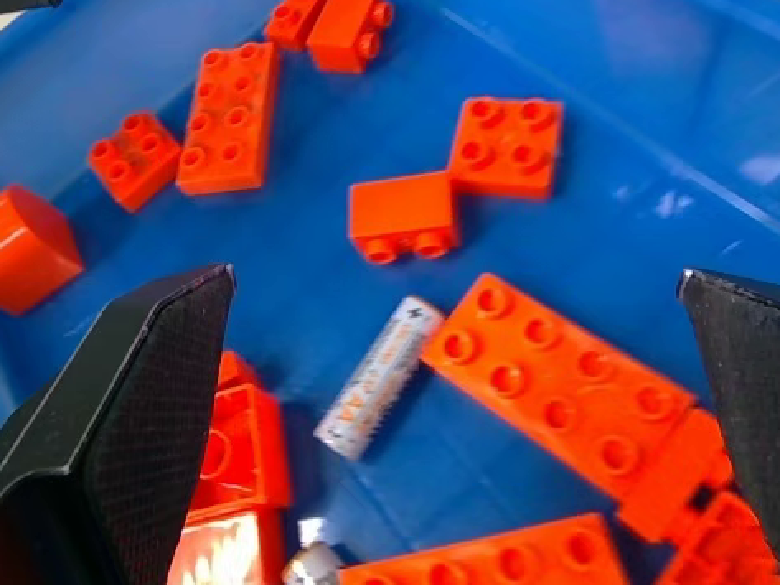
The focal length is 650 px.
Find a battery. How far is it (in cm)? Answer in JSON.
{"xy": [353, 419], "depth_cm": 16.6}
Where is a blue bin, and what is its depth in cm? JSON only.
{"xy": [731, 134], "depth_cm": 16.0}
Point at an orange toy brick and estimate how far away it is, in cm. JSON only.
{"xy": [9, 252], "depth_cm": 21.3}
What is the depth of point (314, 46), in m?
0.233
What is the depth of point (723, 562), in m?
0.129
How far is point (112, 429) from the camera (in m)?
0.062
